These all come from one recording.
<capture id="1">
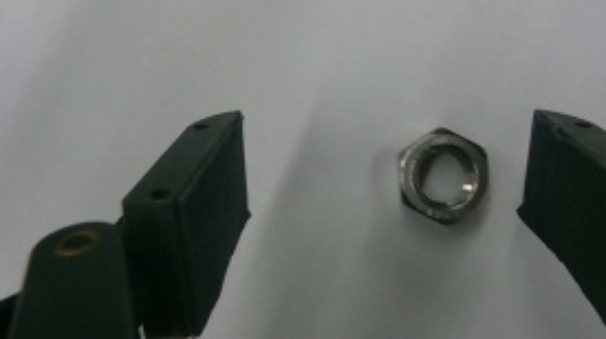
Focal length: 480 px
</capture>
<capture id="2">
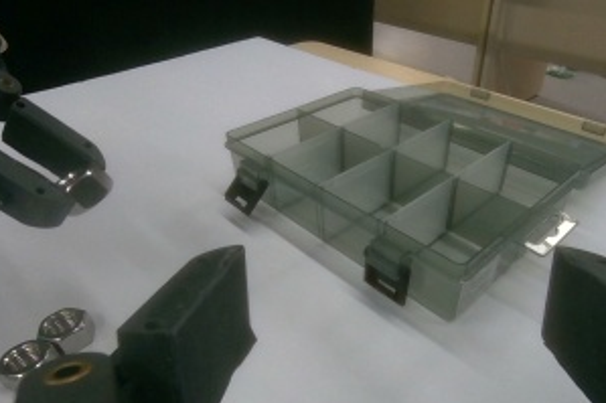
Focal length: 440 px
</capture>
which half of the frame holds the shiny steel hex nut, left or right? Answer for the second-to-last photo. Right
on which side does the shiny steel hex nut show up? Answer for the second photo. Left
